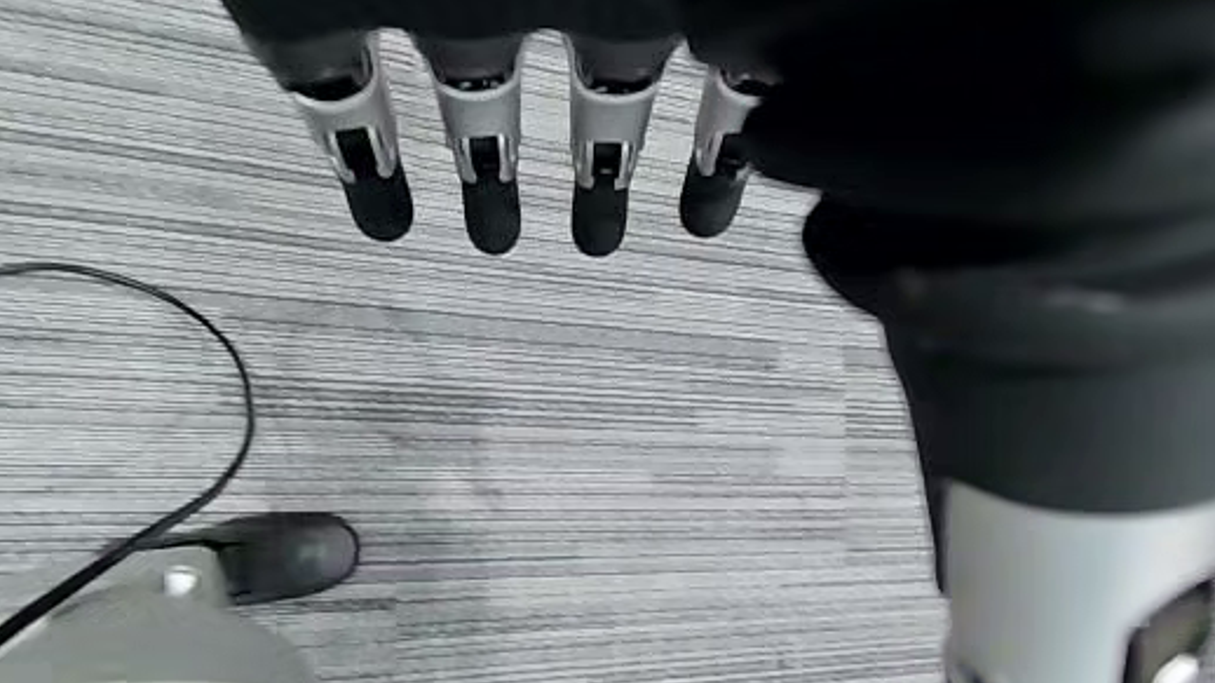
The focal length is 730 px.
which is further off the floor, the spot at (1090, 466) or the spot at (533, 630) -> the spot at (1090, 466)
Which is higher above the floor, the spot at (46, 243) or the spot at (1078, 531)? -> the spot at (1078, 531)
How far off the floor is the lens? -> about 25.5 in
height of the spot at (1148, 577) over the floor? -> about 23.6 in
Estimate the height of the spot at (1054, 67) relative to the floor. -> about 24.6 in
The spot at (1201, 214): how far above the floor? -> about 24.7 in
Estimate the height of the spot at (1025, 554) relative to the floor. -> about 23.3 in
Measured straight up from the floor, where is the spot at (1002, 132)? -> about 24.5 in
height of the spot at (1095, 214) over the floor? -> about 24.5 in
